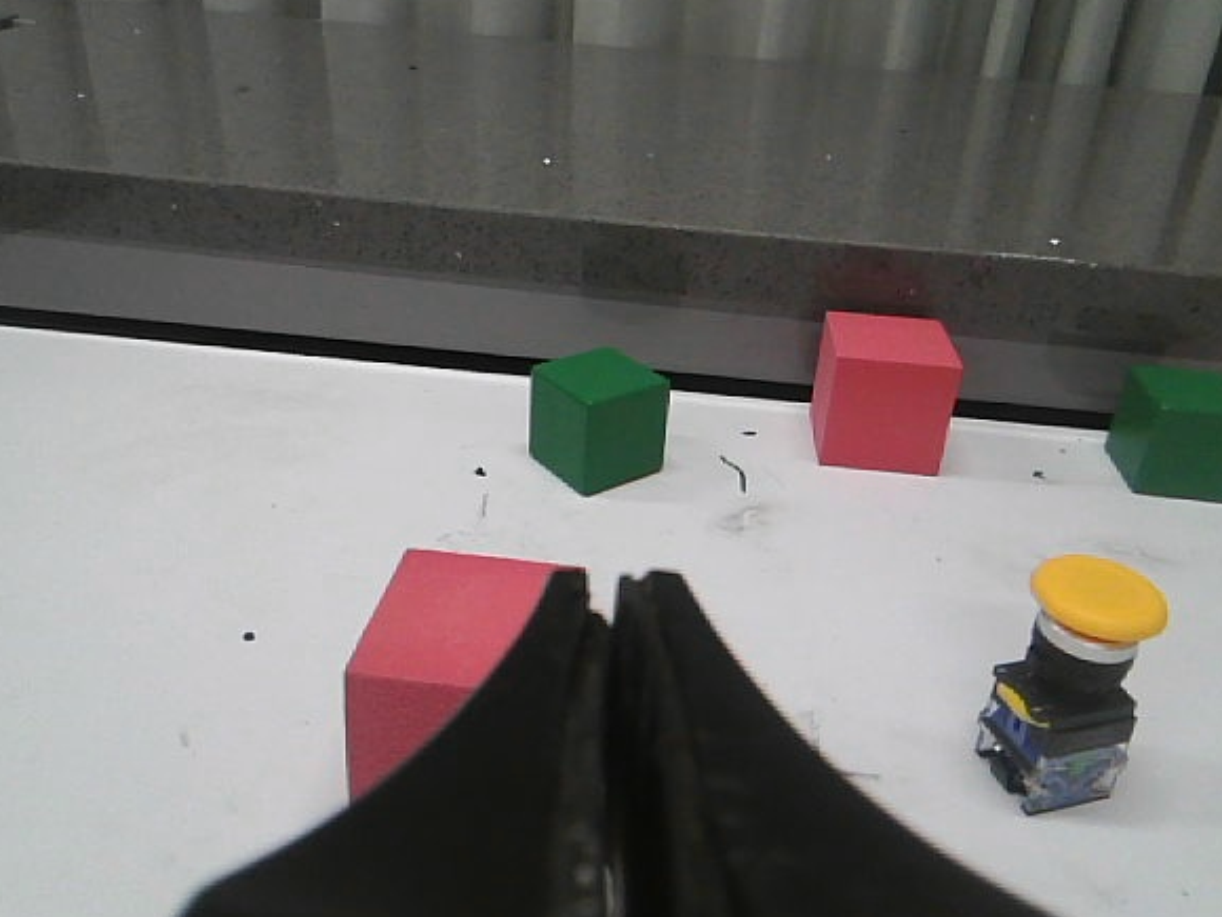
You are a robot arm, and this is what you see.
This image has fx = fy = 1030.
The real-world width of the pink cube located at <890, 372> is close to 71 millimeters.
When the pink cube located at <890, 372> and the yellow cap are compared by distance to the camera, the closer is the yellow cap.
